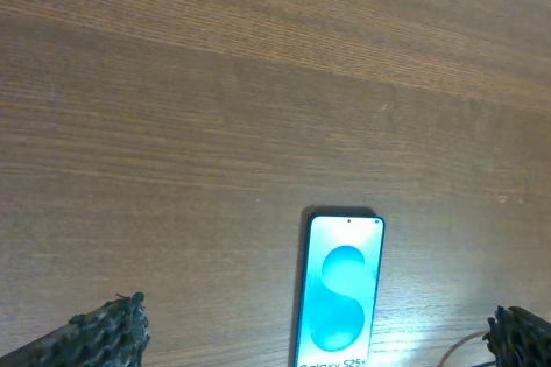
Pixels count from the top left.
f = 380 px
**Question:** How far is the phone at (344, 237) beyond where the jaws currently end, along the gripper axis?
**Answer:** About 8.6 inches, forward only.

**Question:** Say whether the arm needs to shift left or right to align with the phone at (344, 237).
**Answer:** I'd say right.

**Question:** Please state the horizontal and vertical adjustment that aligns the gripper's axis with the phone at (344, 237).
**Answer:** It's 0.7 inches to the right and 4.6 inches down in the gripper's frame.

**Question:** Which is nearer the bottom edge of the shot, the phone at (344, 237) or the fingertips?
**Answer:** The fingertips are nearer the bottom of the shot than the phone at (344, 237).

